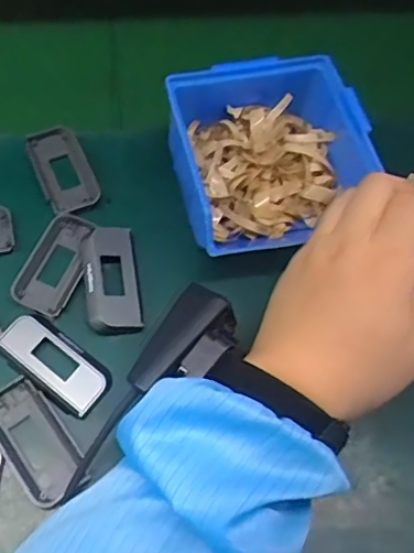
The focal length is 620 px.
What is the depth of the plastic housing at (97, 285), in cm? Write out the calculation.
Endpoints: (105, 227), (116, 333)
Actual size ≈ 7.4 cm
Size in the image = √((116 − 105)² + (333 − 227)²) = 107 px
Depth = focal length × actual size ÷ size in the image = 620 × 7.4 ÷ 107 = 42.9 cm
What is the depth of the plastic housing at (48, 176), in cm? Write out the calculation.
Endpoints: (46, 130), (79, 209)
Actual size ≈ 6.5 cm
Size in the image = √((79 − 46)² + (209 − 130)²) = 86 px
Depth = focal length × actual size ÷ size in the image = 620 × 6.5 ÷ 86 = 46.9 cm
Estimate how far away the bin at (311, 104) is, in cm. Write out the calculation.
Endpoints: (171, 157), (379, 157)
Actual size ≈ 14.9 cm
Size in the image = 379 − 171 = 208 px
Depth = focal length × actual size ÷ size in the image = 620 × 14.9 ÷ 208 = 44.4 cm
